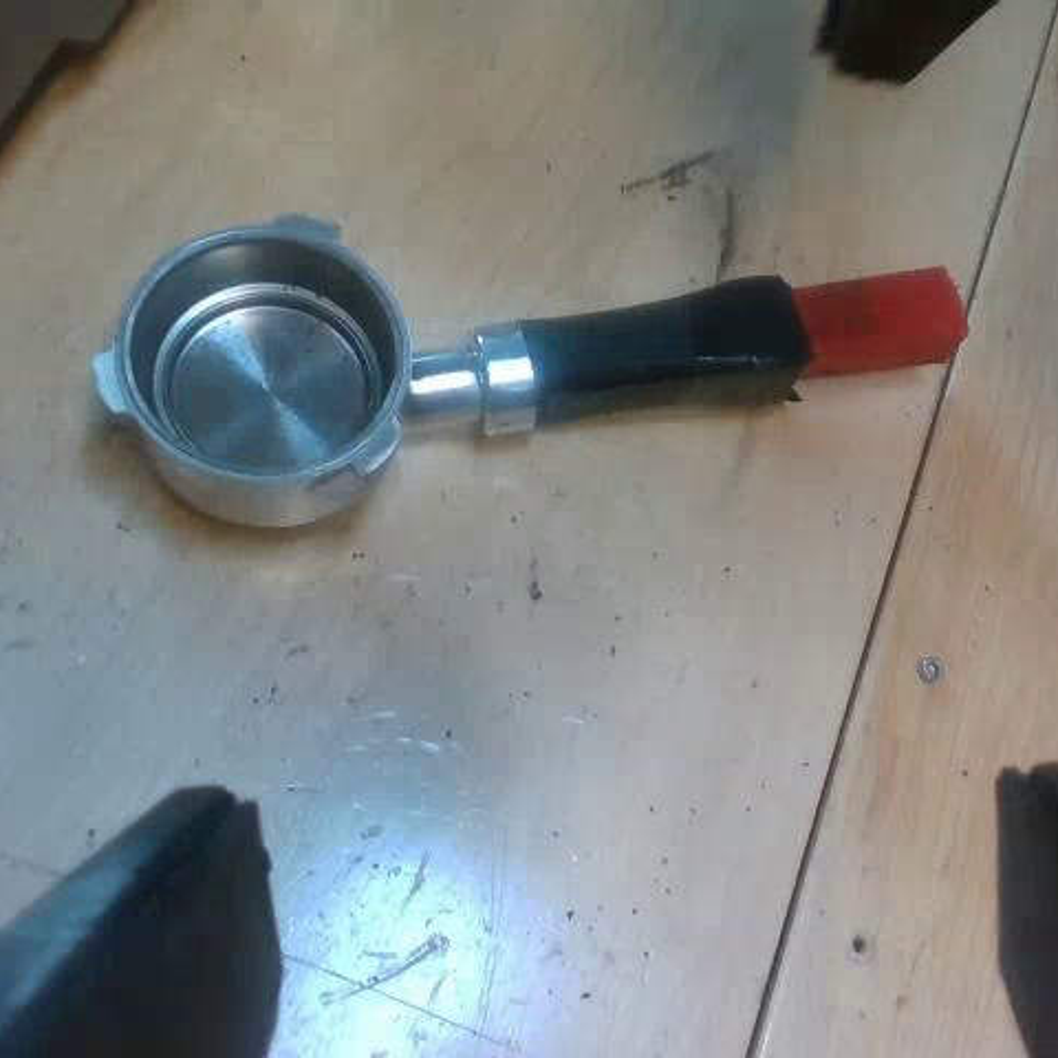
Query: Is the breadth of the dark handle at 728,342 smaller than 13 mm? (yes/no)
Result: No.
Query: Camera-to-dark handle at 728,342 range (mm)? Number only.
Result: 326
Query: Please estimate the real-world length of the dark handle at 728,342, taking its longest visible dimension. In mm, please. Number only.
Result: 68
